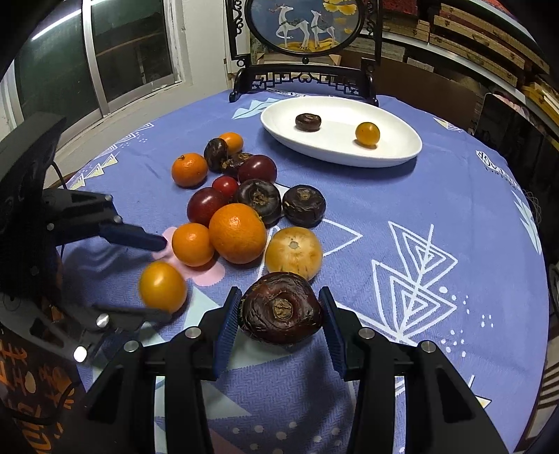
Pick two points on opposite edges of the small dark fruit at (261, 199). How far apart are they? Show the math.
True size: about 4.5 cm
Edges: (241, 184), (281, 214)
Apparent size = sqrt((281 - 241)^2 + (214 - 184)^2) = 50 px
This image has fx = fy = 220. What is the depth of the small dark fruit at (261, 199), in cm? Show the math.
Distance = focal length * true size / apparent size = 220 * 4.5 / 50 = 19.8 cm
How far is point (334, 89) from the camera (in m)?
0.48
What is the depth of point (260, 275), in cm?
16.5
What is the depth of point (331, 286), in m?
0.16
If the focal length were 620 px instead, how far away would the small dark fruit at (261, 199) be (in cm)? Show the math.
Distance = focal length * true size / apparent size = 620 * 4.5 / 50 = 55.8 cm
